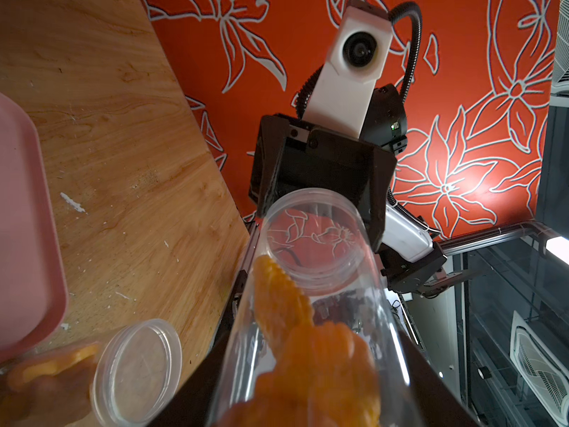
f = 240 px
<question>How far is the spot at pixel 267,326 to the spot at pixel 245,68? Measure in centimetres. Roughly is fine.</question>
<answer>69</answer>
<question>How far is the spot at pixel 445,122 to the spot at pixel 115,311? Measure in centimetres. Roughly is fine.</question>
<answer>82</answer>
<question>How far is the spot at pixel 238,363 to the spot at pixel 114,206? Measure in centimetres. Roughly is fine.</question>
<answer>35</answer>
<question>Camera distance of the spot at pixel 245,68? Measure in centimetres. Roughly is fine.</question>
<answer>64</answer>
